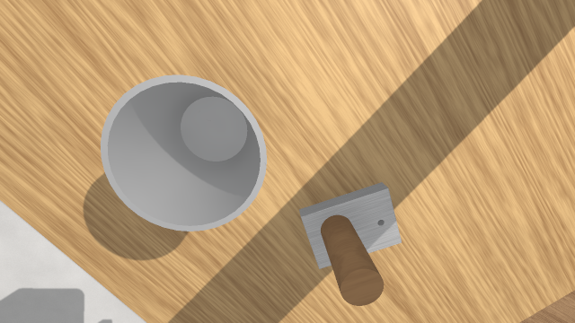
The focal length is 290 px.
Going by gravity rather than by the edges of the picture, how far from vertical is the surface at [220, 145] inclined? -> About 90°.
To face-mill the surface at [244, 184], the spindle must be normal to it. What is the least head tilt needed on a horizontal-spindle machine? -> About 9°.
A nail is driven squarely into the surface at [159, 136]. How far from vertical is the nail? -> About 81°.
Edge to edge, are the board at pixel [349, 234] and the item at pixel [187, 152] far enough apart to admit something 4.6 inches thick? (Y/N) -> N.
